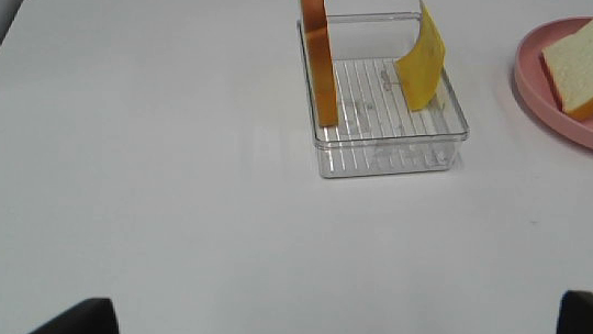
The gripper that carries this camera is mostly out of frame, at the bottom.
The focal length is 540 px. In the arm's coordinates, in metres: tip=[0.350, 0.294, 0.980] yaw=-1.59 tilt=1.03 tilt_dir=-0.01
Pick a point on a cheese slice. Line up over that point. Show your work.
Cheese slice: pixel (418, 68)
Going straight down, the gripper lands: below the image
Offset right in the image ≈ 0.084 m
Offset up in the image ≈ 0.374 m
Image right, in the arm's axes = (cos(yaw), sin(yaw)) = (cos(-1.59), sin(-1.59)) = (-0.019, -1.000)
Image up, in the arm's axes = (-sin(yaw), cos(yaw)) = (1.000, -0.019)
Move = offset right × image right + offset up × image up = 0.084 × (-0.019, -1.000) + 0.374 × (1.000, -0.019) = (0.372, -0.091) m
Target = tip + move = (0.350, 0.294) + (0.372, -0.091) = (0.722, 0.203) m
Length of the move = √(0.372² + (-0.091)²) = 0.383 m
Already lined up (within 0.02 m)? 0.383 ≥ 0.02, so no
